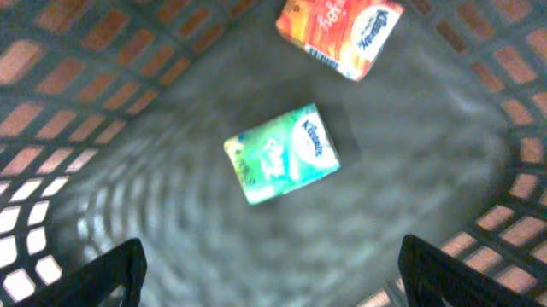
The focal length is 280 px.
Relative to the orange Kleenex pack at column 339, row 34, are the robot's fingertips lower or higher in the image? lower
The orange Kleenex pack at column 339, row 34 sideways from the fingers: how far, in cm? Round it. right 5
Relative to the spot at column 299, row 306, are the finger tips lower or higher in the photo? higher
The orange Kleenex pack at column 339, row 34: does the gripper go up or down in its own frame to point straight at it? up
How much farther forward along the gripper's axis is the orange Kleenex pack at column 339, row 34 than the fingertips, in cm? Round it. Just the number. 14
